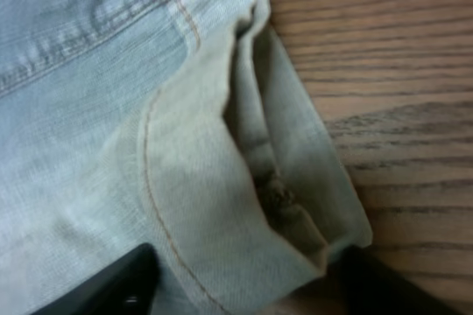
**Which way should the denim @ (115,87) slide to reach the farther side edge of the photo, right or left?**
right

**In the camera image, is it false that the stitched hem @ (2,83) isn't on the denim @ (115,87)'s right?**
no

